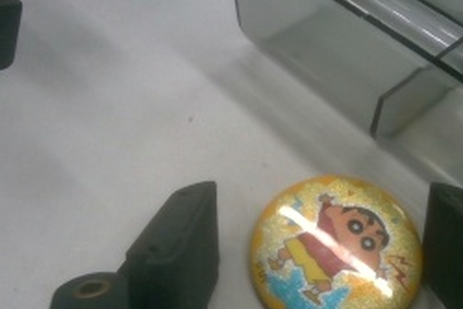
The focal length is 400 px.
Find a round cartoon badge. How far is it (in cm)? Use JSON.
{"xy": [337, 261], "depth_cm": 9.9}
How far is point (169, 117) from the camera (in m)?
0.131
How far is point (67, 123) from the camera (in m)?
0.130
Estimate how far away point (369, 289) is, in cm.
9.6
